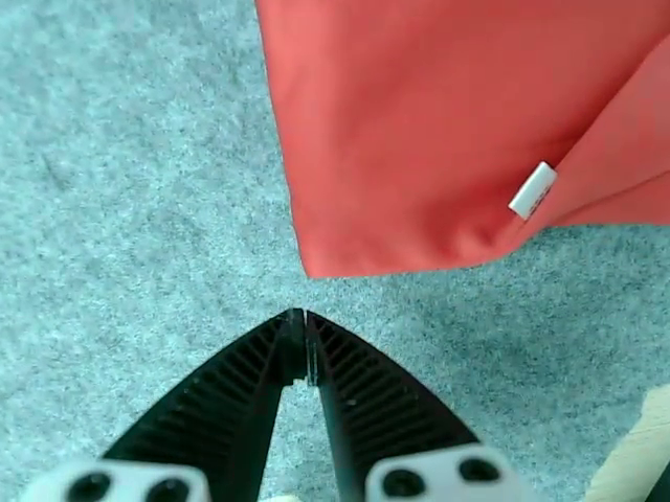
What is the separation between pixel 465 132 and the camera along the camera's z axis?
0.156m

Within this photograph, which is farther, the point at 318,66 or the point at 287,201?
the point at 287,201

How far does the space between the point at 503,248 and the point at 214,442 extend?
0.377 ft

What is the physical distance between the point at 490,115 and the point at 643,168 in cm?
5.3

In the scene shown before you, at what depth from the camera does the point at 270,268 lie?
19.2cm

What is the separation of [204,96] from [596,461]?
0.228 meters

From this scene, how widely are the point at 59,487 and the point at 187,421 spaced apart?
23mm

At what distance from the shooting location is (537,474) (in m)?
0.218

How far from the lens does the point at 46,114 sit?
177 millimetres

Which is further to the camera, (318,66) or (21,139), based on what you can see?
(21,139)

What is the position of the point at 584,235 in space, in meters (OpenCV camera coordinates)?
(0.099, -0.005, 0.182)

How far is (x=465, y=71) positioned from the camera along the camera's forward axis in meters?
0.150

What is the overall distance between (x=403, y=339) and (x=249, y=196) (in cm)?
8.6

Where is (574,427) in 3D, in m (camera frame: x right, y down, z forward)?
(0.109, 0.078, 0.209)

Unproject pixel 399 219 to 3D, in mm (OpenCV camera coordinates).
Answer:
(26, -10, 163)

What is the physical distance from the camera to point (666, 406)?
8.01 inches

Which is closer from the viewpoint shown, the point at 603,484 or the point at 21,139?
the point at 21,139

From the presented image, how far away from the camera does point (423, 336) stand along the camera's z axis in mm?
198

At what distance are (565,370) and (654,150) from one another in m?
0.095

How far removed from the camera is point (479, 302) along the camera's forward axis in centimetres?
19.2

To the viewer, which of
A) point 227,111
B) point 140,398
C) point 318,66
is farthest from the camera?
point 140,398

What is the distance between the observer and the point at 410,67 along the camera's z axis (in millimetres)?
149

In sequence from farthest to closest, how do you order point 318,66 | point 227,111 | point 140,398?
point 140,398
point 227,111
point 318,66
